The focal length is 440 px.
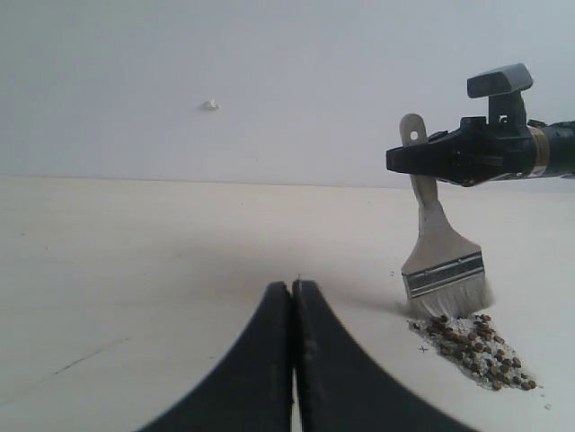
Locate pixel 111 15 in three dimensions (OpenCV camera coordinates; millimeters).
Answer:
(-214, -221, 549)

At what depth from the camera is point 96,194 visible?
61.9 cm

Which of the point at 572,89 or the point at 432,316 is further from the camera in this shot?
the point at 572,89

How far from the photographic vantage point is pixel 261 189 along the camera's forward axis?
743 mm

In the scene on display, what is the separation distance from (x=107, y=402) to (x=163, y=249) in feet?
0.708

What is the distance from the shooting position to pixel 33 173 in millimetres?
631

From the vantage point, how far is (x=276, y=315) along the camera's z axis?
0.314 feet

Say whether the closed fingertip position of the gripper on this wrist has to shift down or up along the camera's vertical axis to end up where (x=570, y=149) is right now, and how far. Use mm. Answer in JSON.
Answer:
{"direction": "up", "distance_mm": 71}

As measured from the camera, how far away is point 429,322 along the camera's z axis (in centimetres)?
45.8

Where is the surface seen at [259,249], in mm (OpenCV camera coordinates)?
(-33, 67, 553)

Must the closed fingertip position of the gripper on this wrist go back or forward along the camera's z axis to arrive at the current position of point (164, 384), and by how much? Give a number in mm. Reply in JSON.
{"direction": "forward", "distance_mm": 220}

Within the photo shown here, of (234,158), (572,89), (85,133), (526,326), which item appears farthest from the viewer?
(572,89)

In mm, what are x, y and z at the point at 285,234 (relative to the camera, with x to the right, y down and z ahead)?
(-1, 53, 606)

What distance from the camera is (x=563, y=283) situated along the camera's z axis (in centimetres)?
58.8

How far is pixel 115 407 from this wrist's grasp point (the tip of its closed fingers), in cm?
25.9

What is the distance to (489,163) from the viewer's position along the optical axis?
14.47 inches

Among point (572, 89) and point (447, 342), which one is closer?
point (447, 342)

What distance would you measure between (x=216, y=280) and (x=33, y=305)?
0.550 feet

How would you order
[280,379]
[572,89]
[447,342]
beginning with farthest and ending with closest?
[572,89]
[447,342]
[280,379]

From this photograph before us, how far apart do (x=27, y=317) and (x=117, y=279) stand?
0.287 ft

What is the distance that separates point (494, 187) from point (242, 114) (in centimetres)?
56.6

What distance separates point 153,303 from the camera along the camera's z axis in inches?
16.61

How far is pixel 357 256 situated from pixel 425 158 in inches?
8.71

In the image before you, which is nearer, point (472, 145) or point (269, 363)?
point (269, 363)

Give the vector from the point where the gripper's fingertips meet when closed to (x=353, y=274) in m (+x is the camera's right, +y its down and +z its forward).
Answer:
(0.079, 0.063, 0.411)

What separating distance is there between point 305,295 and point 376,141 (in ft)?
2.294

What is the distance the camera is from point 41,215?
540mm
